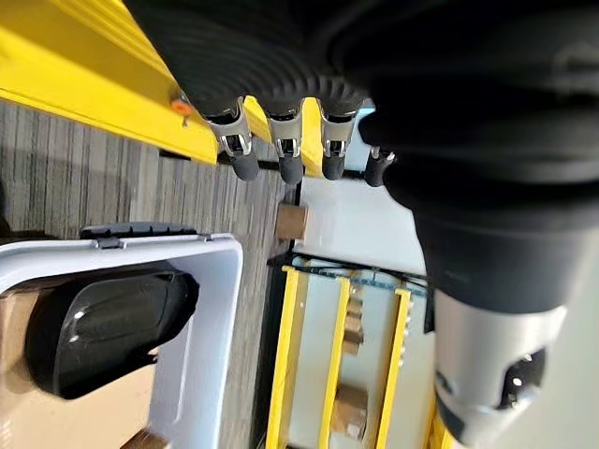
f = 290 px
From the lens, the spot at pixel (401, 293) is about 1483 millimeters away.
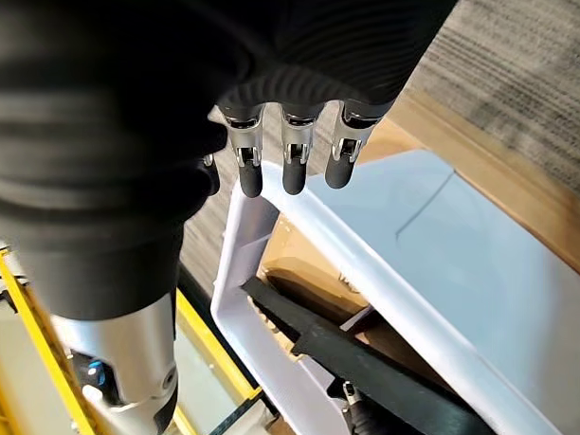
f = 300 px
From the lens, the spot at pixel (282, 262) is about 454 millimeters away.
